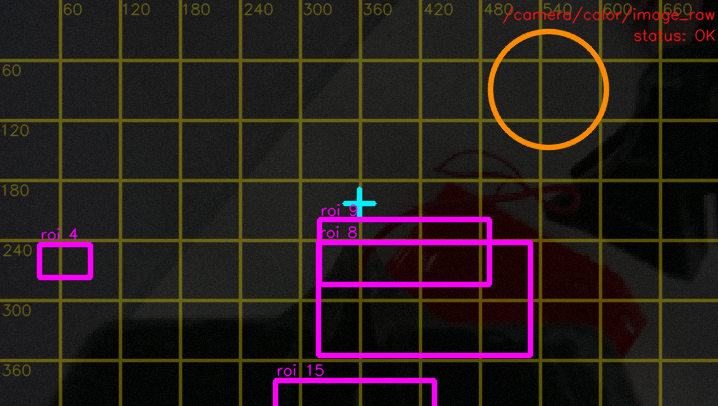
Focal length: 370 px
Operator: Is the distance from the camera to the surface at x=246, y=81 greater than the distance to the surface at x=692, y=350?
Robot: yes
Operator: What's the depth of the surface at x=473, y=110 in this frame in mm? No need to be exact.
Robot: Estimated at 404 millimetres.
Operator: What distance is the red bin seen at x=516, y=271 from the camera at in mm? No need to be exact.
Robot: It's roughly 329 millimetres from the lens.
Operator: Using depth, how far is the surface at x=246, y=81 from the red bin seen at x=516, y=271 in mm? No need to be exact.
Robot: roughly 340 millimetres
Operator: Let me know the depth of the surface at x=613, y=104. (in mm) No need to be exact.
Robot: The depth is 372 millimetres.
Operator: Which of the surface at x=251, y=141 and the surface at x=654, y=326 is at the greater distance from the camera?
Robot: The surface at x=251, y=141 is further away.
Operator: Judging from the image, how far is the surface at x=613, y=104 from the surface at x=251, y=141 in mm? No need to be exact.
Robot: Roughly 405 millimetres.
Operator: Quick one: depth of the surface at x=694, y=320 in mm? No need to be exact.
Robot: It's roughly 295 millimetres from the lens.
